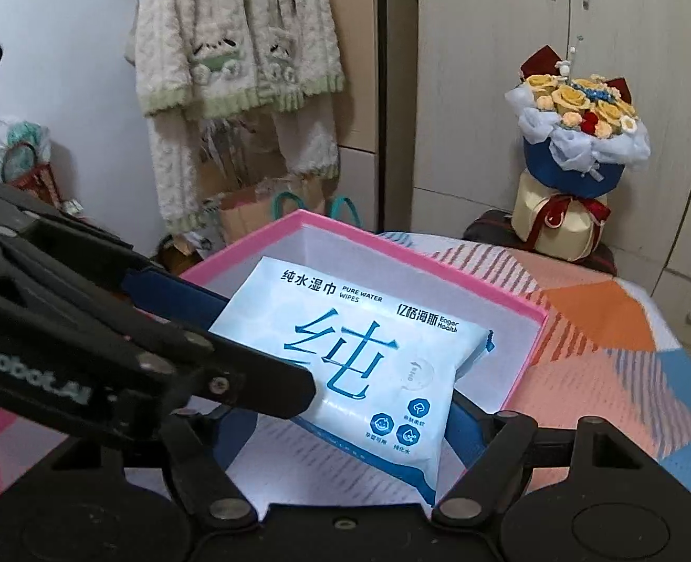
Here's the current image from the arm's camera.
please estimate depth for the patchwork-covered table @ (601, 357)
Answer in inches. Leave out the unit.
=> 11.4
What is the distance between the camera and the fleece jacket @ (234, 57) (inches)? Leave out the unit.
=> 31.4
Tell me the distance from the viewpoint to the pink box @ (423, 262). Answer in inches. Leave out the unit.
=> 10.2
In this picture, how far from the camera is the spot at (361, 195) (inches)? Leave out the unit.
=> 50.5
